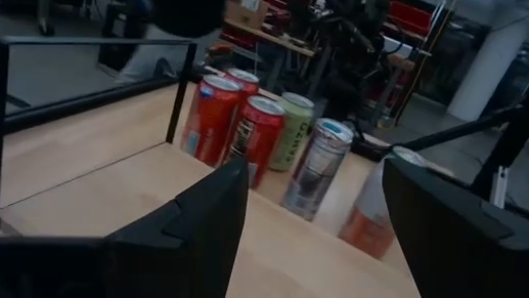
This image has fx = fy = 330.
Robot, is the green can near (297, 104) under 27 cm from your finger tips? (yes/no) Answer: no
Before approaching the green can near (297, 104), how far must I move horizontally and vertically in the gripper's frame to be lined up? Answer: right 0.2 cm / down 10.5 cm
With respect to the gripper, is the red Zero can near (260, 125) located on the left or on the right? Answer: left
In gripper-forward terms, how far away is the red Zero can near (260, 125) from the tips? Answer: around 30.8 cm
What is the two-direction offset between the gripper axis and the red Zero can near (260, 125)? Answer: left 4.8 cm / down 10.3 cm
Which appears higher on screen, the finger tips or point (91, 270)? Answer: the finger tips
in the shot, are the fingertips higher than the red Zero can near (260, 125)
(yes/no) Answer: no
